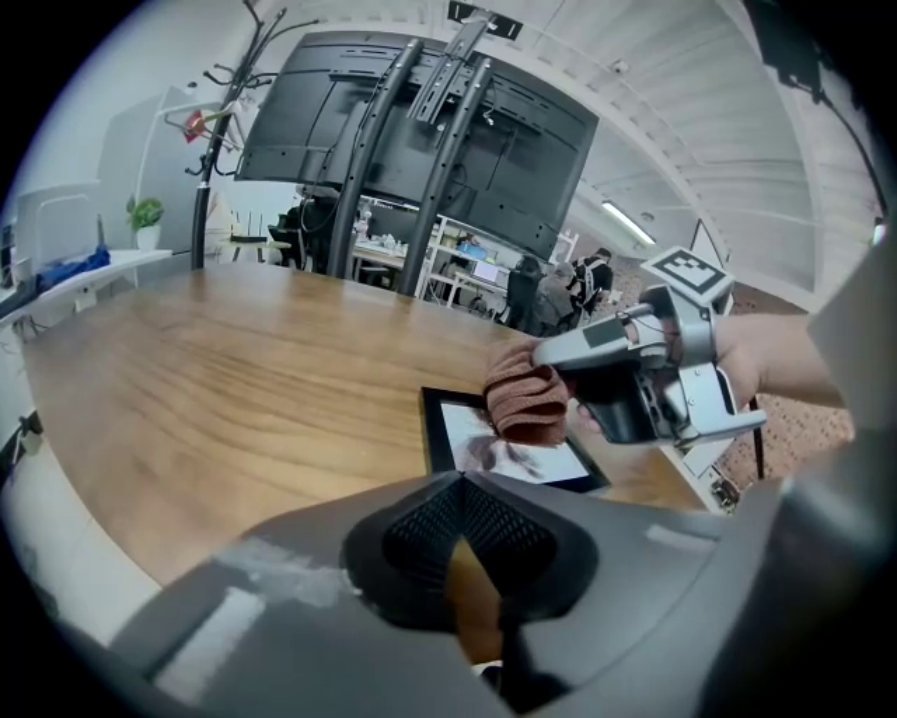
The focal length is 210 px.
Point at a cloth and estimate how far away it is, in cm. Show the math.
Pixel: (527, 398)
Opposite edges: (484, 384), (568, 401)
Span in pixels = √((568 − 484)² + (401 − 384)²) = 86 px
True span ≈ 6.8 cm
Distance from the camera = focal length × true span / span in pixels = 210 × 6.8 / 86 = 16.6 cm
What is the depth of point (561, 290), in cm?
160.4
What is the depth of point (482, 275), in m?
2.644
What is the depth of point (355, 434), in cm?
13.4
